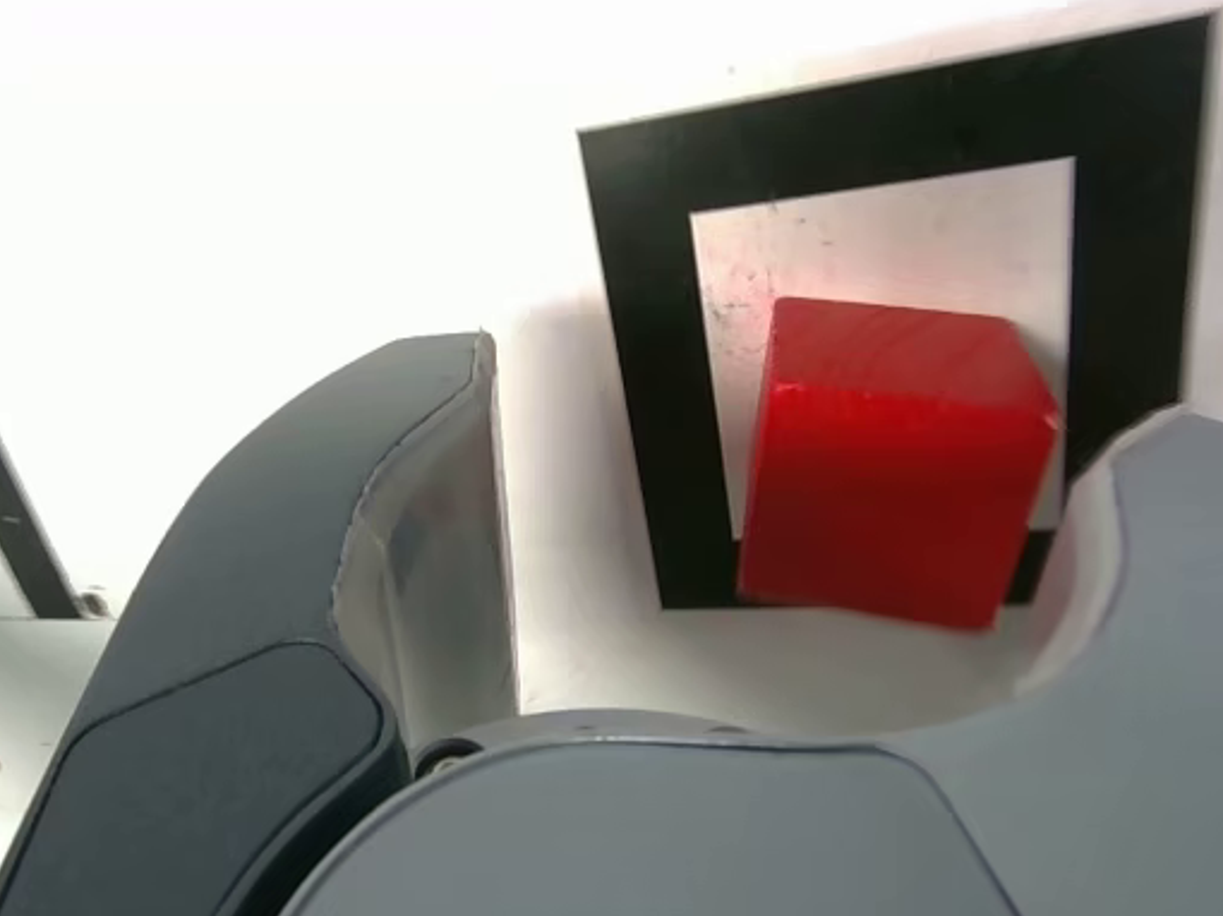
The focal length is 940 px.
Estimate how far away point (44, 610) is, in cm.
27.7
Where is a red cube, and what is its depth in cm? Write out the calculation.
Position in the image: (905, 435)
Opposite edges: (756, 440), (1038, 481)
Apparent span = √((1038 − 756)² + (481 − 440)²) = 285 px
Real span ≈ 3.9 cm
Depth = focal length × real span ÷ apparent span = 940 × 3.9 ÷ 285 = 12.9 cm
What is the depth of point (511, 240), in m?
0.184
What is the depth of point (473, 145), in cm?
17.8
